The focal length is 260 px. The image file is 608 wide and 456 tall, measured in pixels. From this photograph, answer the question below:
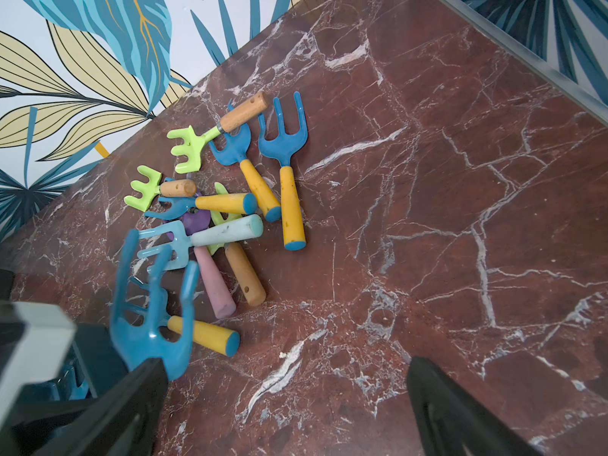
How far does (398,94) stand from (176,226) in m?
0.339

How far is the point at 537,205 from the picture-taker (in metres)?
0.244

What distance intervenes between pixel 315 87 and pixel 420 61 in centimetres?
14.0

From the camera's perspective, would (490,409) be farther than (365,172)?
No

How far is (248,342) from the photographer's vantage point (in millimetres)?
299

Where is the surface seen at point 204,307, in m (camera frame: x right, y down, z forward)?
(-0.135, 0.099, 0.337)

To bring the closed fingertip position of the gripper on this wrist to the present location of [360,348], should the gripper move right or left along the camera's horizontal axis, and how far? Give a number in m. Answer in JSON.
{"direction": "right", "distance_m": 0.060}

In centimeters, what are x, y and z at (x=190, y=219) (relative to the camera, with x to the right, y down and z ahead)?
(-16.7, -1.2, 36.3)

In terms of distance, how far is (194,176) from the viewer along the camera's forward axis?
0.423m

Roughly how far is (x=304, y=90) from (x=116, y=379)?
0.455 metres

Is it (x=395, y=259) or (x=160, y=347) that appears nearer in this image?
(x=160, y=347)

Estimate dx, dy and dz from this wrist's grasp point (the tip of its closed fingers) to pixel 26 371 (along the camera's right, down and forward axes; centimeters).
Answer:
(-12.6, 1.5, 1.8)

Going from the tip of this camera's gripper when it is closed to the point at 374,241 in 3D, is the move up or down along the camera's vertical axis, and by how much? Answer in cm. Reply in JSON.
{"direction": "up", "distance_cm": 3.6}

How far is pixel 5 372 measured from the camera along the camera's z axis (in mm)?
107

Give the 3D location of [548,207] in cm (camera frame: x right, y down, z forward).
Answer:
(21.2, -1.7, 24.1)

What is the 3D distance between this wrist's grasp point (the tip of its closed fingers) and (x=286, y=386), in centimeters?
20.4

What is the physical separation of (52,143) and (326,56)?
1.889ft

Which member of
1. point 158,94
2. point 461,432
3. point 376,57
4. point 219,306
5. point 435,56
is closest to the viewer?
point 461,432

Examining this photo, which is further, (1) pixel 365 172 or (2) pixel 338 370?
(1) pixel 365 172

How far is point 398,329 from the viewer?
251mm

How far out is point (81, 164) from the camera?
1.806 ft

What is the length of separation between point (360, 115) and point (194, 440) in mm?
417

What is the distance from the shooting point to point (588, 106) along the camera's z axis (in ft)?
0.839

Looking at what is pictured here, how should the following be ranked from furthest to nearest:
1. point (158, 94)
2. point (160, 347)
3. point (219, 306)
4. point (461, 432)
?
point (158, 94) → point (219, 306) → point (160, 347) → point (461, 432)

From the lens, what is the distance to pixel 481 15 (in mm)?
380

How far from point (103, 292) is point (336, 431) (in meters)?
0.421

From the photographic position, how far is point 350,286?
0.279 meters
